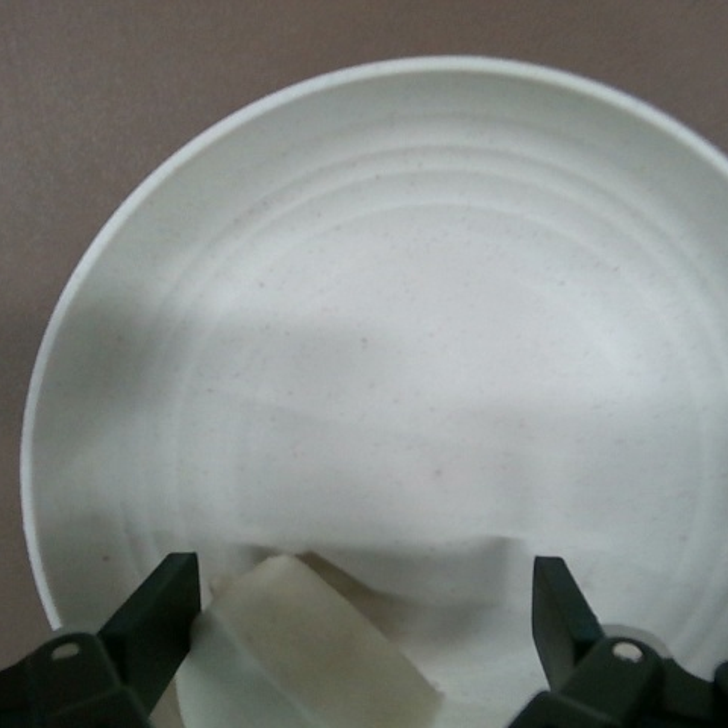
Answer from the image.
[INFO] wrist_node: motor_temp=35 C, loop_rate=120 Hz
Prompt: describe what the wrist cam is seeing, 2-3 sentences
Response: A round whitish speckled plate with faint rings sits on a brown surface and fills most of the view. A pale off-white chunk with flat sides is at the bottom of the frame, near the left finger. Two black gripper fingers come in from the bottom corners.

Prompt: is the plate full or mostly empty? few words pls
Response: mostly empty

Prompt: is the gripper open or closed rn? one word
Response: Open

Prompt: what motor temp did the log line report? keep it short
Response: 35 C

Prompt: Which is closer to the manipulator's fingertips, the point @ 311,655 or the plate @ 460,349?
Response: The point @ 311,655

